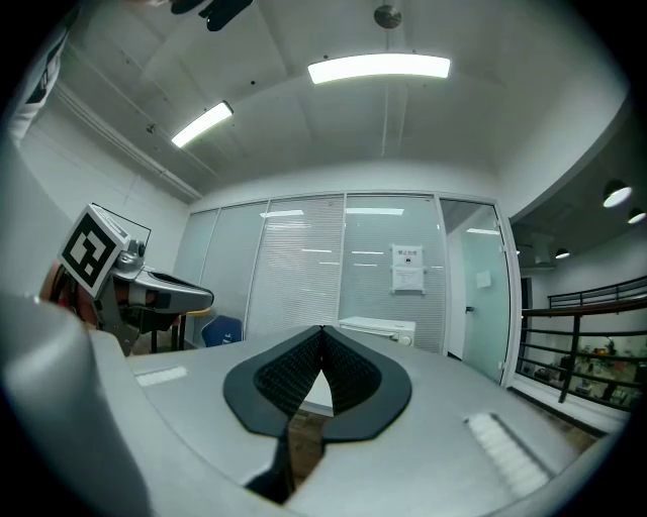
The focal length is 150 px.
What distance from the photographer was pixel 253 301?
5.513ft

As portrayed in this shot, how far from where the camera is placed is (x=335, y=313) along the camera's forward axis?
143.6 cm

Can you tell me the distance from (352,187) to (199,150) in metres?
3.223

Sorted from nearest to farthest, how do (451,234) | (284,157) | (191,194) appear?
(451,234), (284,157), (191,194)

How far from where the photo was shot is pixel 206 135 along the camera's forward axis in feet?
6.327

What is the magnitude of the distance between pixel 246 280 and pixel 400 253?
182.2cm

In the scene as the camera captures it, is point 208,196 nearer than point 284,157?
No

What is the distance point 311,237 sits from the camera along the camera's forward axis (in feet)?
5.651

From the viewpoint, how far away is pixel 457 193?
1.413 m

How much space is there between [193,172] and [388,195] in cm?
419.2

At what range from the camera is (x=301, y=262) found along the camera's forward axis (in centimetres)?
167.0

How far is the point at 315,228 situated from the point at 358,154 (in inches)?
48.72

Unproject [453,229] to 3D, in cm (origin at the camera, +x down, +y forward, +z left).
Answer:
(-27.0, 139.5, -144.1)

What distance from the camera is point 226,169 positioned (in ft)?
8.600

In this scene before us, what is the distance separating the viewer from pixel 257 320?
5.260ft

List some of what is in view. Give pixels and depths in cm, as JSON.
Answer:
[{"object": "oven", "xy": [378, 329], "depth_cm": 68.7}]

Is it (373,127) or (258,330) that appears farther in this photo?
(373,127)

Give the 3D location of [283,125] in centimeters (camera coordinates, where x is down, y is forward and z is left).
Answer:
(-203.2, 193.8, 65.6)
